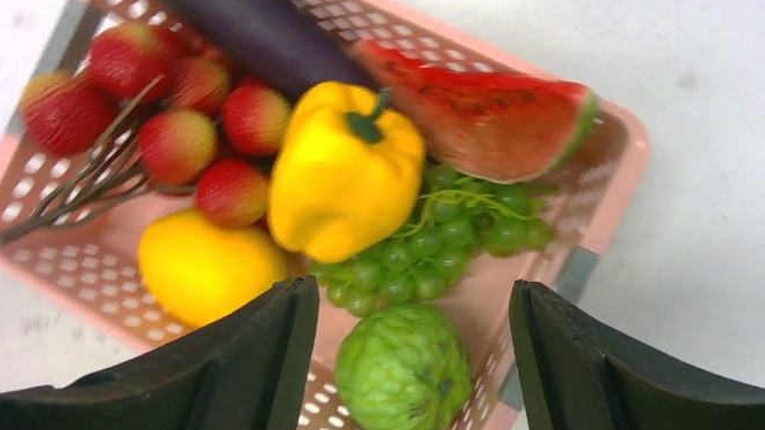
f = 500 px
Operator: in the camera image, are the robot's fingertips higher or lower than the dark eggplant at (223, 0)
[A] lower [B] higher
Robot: A
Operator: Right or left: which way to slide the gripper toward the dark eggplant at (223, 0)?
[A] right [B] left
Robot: B
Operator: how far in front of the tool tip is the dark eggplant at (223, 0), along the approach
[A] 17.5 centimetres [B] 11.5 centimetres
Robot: A
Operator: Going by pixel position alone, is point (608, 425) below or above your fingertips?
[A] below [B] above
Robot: A
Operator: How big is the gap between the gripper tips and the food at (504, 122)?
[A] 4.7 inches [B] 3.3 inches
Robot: A
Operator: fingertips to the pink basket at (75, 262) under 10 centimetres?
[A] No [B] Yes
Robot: A
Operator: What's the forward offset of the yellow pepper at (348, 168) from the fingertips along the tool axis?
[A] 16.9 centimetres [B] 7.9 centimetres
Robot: B
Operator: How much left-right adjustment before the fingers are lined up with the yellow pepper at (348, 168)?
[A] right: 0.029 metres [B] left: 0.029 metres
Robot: B
